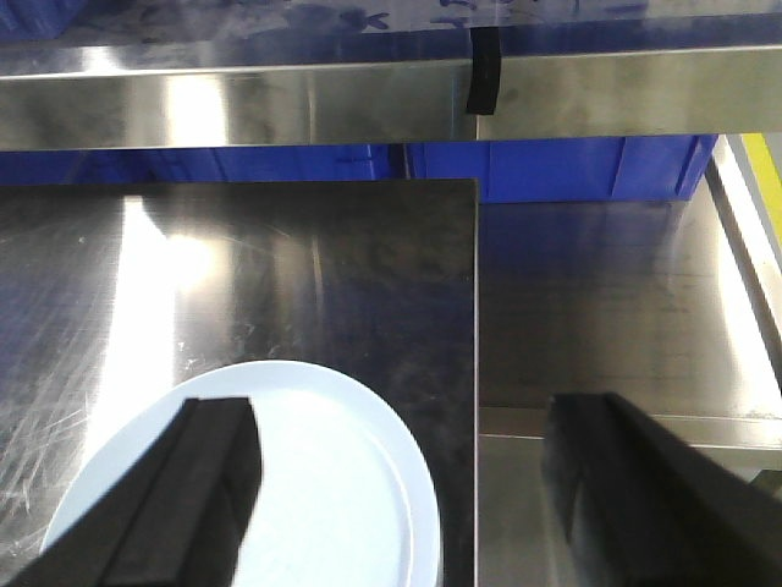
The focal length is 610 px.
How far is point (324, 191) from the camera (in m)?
0.459
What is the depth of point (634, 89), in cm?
36.4
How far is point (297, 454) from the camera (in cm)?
32.1
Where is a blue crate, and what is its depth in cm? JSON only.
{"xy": [633, 168], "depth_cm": 93.5}
